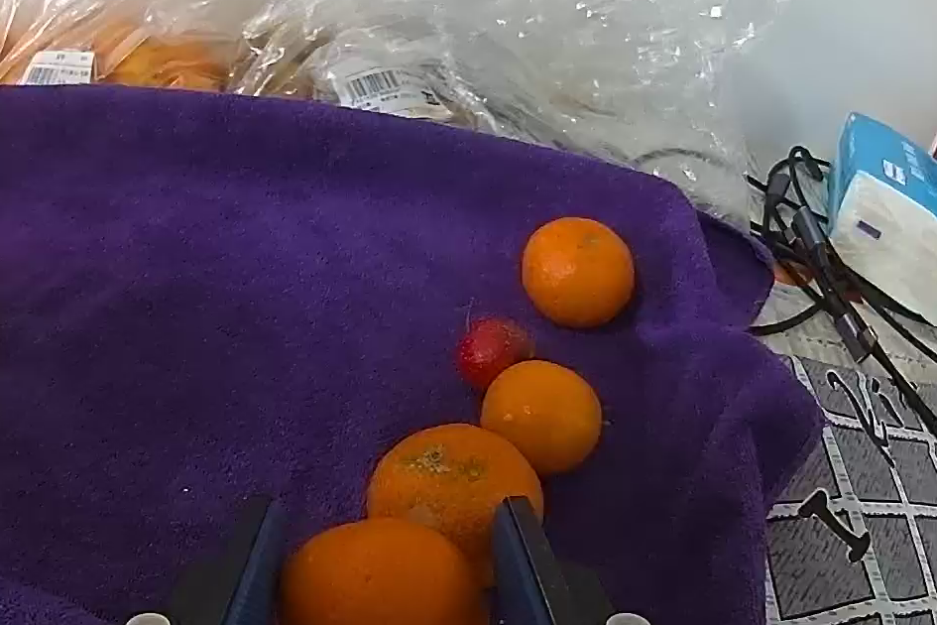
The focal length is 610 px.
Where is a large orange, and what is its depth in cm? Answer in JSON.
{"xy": [382, 615], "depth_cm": 10.2}
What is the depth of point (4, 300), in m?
0.190
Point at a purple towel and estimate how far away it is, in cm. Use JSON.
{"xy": [227, 278], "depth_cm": 20.6}
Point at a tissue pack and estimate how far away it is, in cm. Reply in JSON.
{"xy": [897, 218], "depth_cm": 22.9}
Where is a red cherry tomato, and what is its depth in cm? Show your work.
Location: (488, 349)
Edges: (459, 372), (519, 326)
Apparent size = √((519 − 459)² + (372 − 326)²) = 76 px
Real size ≈ 2.2 cm
Depth = focal length × real size / apparent size = 610 × 2.2 / 76 = 17.7 cm
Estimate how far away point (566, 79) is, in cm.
28.4
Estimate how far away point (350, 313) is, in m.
0.199
